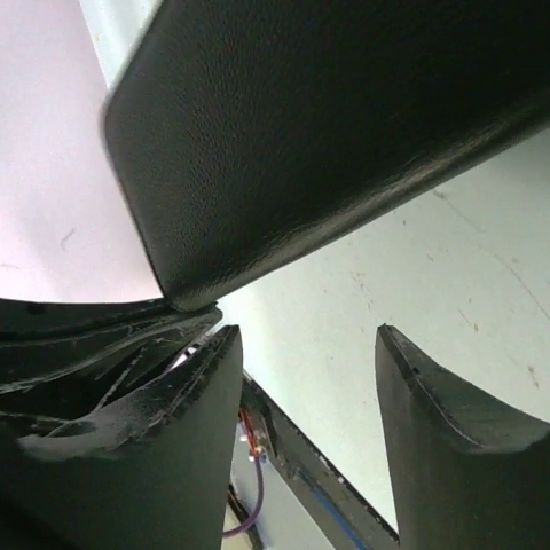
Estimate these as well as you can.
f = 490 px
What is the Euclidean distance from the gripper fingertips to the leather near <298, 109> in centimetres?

6.5

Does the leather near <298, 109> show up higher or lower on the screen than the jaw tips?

higher

